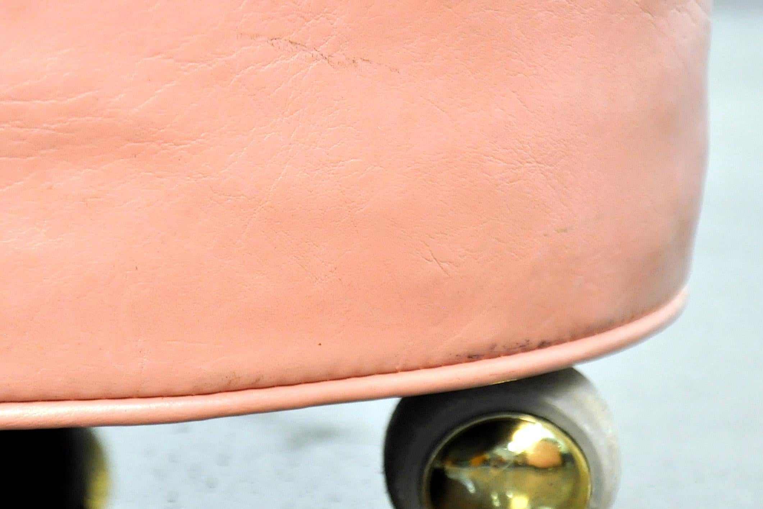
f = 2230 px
The estimated depth of the gray caster housing at pixel (503,472) from the camera is 47.6 centimetres.
